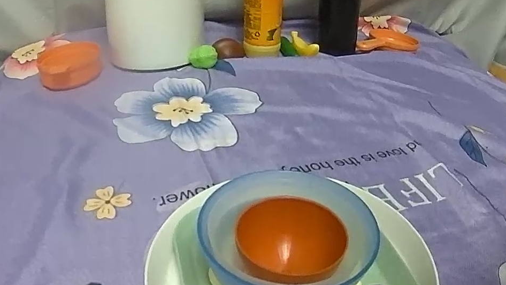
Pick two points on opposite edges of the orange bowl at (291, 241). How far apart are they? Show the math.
True size: about 6.6 cm
Opposite edges: (235, 240), (347, 240)
Size in pixels = 347 - 235 = 112 px
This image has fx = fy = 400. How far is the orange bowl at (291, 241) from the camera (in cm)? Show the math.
Distance = focal length * true size / size in pixels = 400 * 6.6 / 112 = 23.6 cm
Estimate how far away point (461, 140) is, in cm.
40.0
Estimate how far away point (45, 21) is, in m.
0.59
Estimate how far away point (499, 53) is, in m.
0.68
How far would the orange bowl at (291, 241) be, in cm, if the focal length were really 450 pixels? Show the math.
Distance = focal length * true size / size in pixels = 450 * 6.6 / 112 = 26.5 cm
